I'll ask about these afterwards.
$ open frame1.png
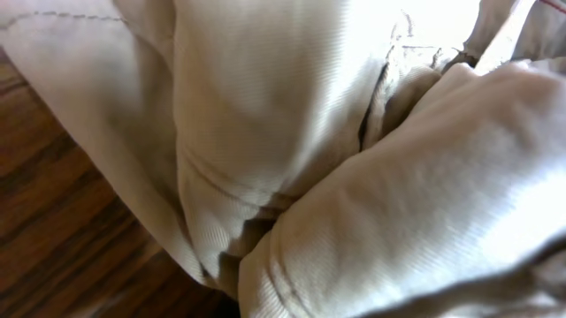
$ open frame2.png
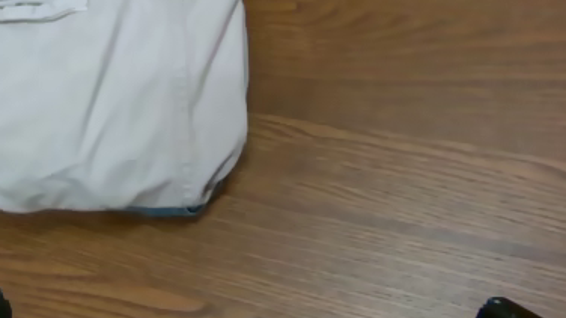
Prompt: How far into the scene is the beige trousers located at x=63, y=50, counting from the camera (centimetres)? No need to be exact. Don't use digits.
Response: Thirty-two centimetres.

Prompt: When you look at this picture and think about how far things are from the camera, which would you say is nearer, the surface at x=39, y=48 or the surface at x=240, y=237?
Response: The surface at x=39, y=48.

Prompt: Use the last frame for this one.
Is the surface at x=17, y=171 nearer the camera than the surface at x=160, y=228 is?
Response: Yes.

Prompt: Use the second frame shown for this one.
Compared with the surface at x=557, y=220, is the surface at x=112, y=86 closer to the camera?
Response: Yes.

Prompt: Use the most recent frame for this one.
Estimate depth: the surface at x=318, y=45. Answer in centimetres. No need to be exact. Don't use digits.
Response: Forty-four centimetres.

